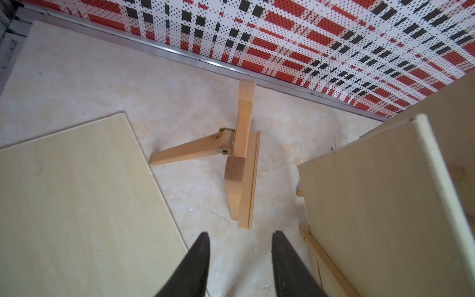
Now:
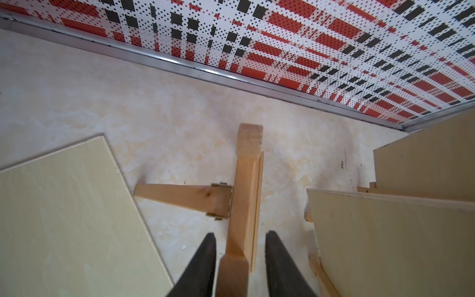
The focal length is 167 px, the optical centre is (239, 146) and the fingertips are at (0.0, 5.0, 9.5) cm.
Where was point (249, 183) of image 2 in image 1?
[247, 127]
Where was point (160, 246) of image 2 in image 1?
[171, 207]
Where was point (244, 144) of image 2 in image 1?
[242, 91]
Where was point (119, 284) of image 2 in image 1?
[138, 234]
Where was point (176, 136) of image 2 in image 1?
[185, 117]
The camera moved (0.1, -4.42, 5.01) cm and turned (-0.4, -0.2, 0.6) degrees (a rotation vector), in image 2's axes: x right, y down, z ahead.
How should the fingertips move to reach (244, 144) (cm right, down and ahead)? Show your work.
Same point in image 1: (242, 91)
Lens distortion: small, but non-square pixels can throw off triangulation
Depth by eye ≈ 9.5 cm
Right of the camera = (x − centre x) × depth ÷ focal length = (244 − 239) × 9.5 ÷ 167 = 0.3 cm
Down from the camera = (y − centre y) × depth ÷ focal length = (144 − 146) × 9.5 ÷ 167 = -0.1 cm
From the fingertips = (right, down, depth) − fingertips = (0.3, -0.1, 9.5) − (0.0, 5.0, 9.5) = (0.3, -5.1, 0.0) cm
Between the fingers? no
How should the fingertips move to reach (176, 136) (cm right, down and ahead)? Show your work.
Same point in image 1: (185, 117)
Lens distortion: small, but non-square pixels can throw off triangulation
Depth by eye ≈ 32.2 cm
Right of the camera = (x − centre x) × depth ÷ focal length = (176 − 239) × 32.2 ÷ 167 = -12.1 cm
Down from the camera = (y − centre y) × depth ÷ focal length = (136 − 146) × 32.2 ÷ 167 = -1.9 cm
From the fingertips = (right, down, depth) − fingertips = (-12.1, -1.9, 32.2) − (0.0, 5.0, 9.5) = (-12.1, -6.9, 22.7) cm
Between the fingers? no
